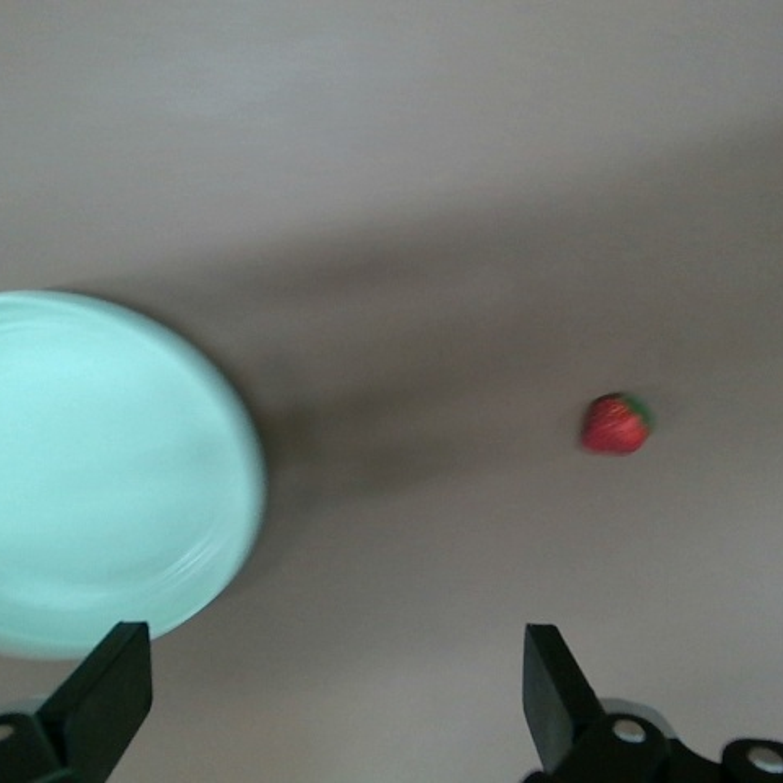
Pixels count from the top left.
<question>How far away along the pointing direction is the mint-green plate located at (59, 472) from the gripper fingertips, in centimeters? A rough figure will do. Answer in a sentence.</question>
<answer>The mint-green plate located at (59, 472) lies ahead of the gripper tips, along the gripper axis, by 17 cm.</answer>
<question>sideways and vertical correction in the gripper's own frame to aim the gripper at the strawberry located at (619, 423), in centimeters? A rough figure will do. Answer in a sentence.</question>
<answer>The sideways and vertical offset from the gripper's axis to the strawberry located at (619, 423) is 14 cm right and 3 cm up.</answer>
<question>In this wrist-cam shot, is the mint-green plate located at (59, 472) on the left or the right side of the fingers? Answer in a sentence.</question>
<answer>With respect to the fingers, the mint-green plate located at (59, 472) is located on the left.</answer>
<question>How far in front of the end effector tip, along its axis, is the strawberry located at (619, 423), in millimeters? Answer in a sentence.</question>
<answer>Depth-wise, along the approach, the strawberry located at (619, 423) lies in front of the fingers by 184 mm.</answer>
